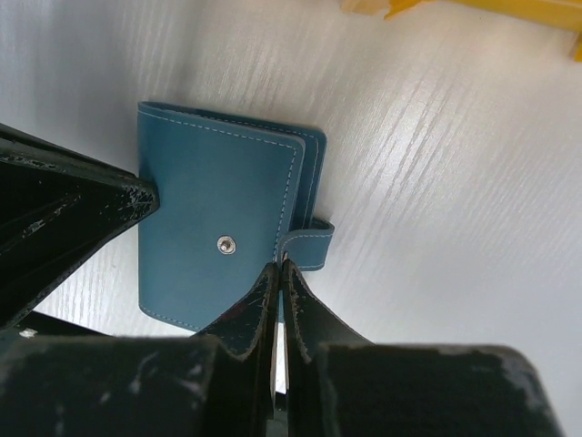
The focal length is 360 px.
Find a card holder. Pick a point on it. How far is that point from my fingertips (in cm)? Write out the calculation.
Where the fingertips would meet: pixel (282, 270), depth ≈ 14.9 cm
Card holder: pixel (235, 177), depth ≈ 14.5 cm
Forward = object depth − fingertip depth = 14.5 − 14.9 = -0.4 cm
Right of the fingertips ≈ -1.9 cm
Down from the fingertips ≈ -3.8 cm
Distance = √(forward² + right² + down²) = √((-0.4)² + (-1.9)² + (-3.8)²) = 4.3 cm
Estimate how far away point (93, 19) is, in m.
0.144
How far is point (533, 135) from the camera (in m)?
0.152
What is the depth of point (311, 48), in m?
0.144
